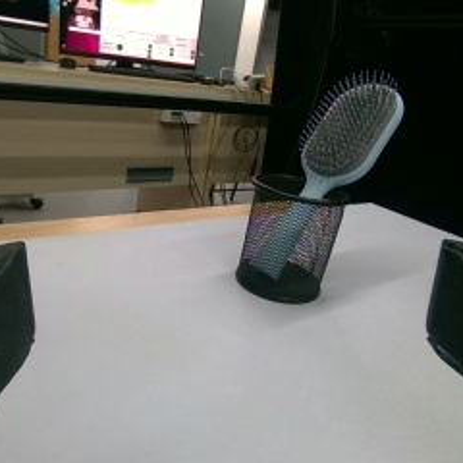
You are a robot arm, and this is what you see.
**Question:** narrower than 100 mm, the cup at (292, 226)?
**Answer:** yes

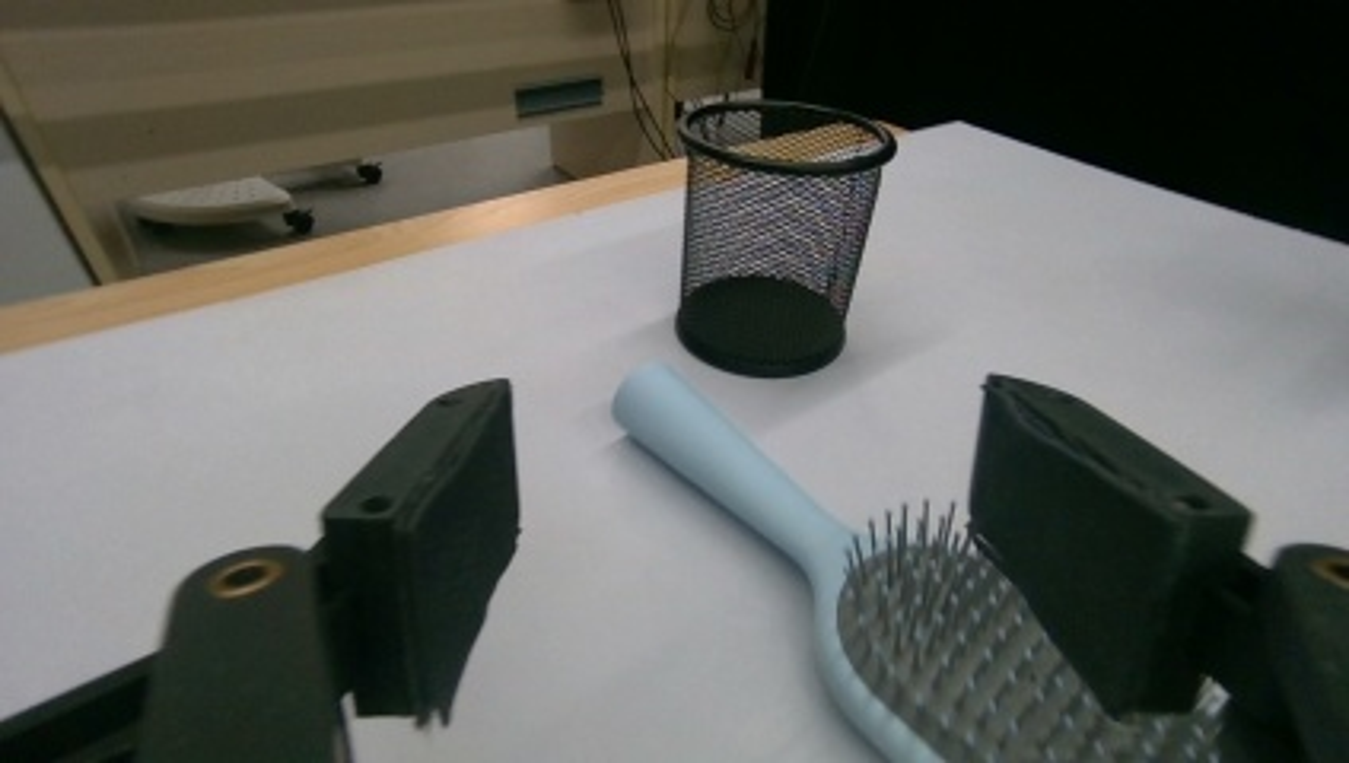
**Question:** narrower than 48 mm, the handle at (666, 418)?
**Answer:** yes

